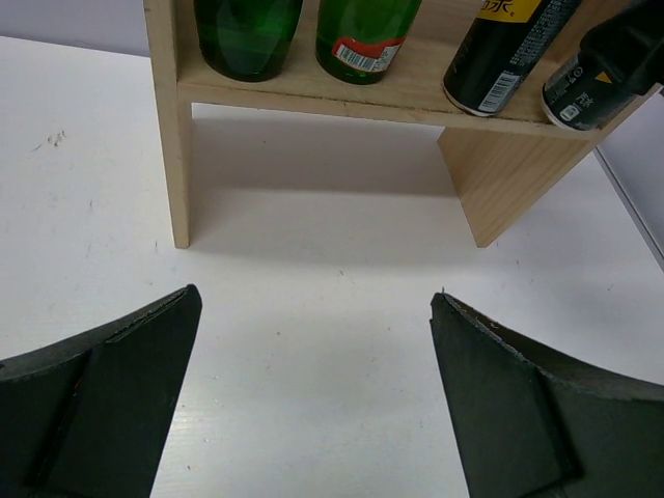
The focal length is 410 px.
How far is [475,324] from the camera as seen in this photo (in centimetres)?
10.9

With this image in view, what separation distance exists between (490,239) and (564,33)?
24.3 centimetres

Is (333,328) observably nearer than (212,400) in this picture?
No

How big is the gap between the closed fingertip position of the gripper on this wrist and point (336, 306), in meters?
0.306

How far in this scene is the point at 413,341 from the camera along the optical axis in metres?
0.454

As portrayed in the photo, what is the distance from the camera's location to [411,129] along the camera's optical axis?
0.640m

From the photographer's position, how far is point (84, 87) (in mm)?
520

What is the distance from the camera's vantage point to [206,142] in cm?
52.3

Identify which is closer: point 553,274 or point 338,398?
point 338,398

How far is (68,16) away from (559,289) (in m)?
0.746

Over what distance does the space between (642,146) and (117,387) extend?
0.917 m

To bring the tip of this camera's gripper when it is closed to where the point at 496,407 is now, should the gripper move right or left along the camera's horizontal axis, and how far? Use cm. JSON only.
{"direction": "right", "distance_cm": 4.4}

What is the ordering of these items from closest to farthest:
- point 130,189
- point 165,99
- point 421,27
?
1. point 165,99
2. point 421,27
3. point 130,189

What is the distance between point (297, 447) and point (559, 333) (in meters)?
0.358

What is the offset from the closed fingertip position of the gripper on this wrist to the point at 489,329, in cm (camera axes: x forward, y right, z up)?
(-4.4, 4.7, -0.3)

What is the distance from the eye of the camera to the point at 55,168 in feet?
1.481

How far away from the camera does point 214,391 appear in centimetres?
37.6

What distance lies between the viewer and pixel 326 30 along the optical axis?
28.9cm

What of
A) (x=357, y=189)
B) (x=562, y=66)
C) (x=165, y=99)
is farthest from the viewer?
(x=357, y=189)

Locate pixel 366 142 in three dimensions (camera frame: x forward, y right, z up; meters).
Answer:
(0.599, 0.054, 0.161)

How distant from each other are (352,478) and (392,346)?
13.8cm

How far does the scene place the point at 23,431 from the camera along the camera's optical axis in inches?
2.57

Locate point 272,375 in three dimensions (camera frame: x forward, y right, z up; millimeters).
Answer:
(397, -57, -121)

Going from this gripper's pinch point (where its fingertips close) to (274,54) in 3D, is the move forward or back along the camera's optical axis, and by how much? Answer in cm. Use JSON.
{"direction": "forward", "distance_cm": 12.8}

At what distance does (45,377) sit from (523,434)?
0.090m

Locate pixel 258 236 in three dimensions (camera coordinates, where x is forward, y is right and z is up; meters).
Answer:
(0.472, -0.083, 0.018)

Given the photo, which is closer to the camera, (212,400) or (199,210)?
(212,400)
